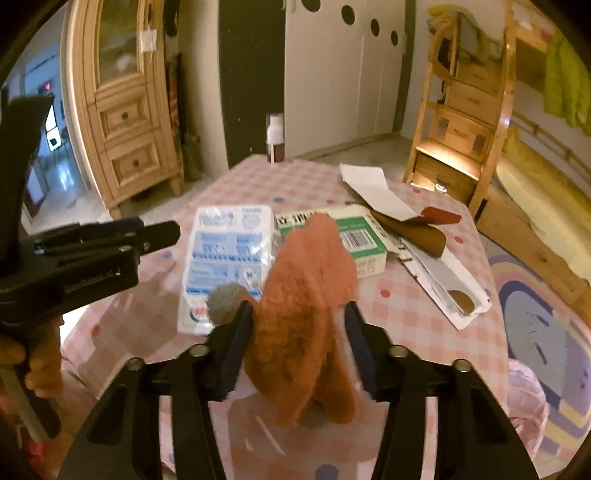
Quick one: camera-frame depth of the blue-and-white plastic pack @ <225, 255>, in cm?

16 cm

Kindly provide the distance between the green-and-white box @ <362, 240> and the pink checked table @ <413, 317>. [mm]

89 mm

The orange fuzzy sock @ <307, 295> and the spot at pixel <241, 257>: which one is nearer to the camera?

the orange fuzzy sock @ <307, 295>

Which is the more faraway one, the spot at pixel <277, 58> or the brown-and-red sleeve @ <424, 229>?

the spot at pixel <277, 58>

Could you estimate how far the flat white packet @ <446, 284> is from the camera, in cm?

20 cm

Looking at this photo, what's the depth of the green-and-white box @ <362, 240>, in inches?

8 in

